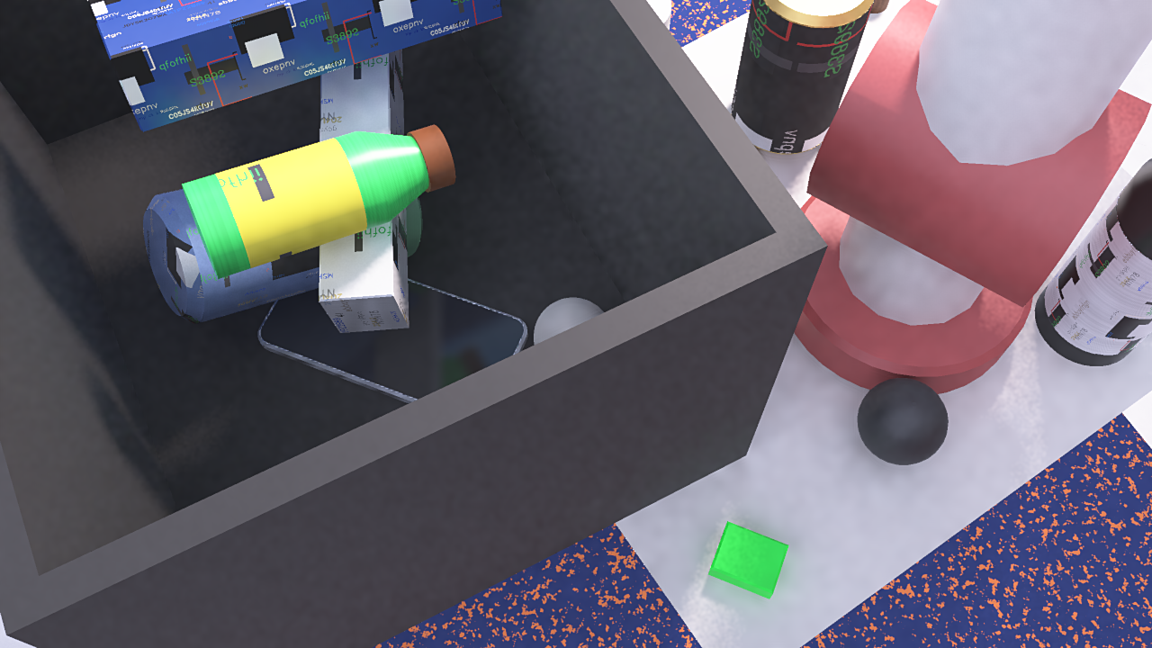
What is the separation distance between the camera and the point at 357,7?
48.5cm

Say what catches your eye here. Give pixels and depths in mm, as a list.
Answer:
- block [749, 560]: 540 mm

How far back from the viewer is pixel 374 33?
497 mm

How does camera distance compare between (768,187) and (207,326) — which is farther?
(207,326)

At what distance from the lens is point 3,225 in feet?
1.58

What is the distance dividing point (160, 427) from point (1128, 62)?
19.87 inches

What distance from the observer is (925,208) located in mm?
476

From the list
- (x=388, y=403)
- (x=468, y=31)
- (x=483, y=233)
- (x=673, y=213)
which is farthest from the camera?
(x=468, y=31)

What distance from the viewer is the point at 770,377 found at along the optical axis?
1.589ft

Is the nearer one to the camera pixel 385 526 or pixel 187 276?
pixel 385 526

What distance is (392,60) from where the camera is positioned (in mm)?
567

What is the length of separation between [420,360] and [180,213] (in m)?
0.15

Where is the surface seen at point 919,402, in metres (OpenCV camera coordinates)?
(0.177, 0.041, 0.544)

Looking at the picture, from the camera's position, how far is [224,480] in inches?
22.58

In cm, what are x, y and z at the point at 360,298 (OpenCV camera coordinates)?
(-10.4, -1.2, 50.8)

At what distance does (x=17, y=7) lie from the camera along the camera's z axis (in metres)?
0.59

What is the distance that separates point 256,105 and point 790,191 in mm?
349

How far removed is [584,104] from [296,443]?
0.24 meters
